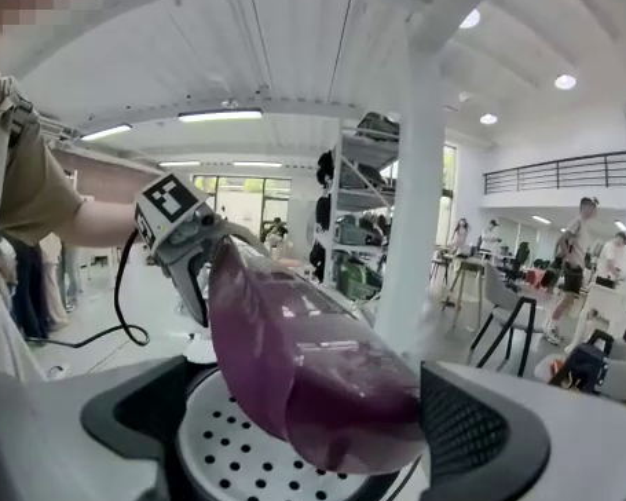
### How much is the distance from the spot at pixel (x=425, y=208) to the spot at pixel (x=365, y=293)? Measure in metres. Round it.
0.76 m.

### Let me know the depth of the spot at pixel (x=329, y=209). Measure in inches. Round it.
60 in.

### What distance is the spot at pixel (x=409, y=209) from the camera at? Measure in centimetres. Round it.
126 cm.

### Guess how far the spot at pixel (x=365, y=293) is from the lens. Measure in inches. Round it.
62 in.

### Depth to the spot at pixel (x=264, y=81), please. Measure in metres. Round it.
2.11 m.

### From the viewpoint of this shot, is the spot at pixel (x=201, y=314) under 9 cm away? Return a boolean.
False

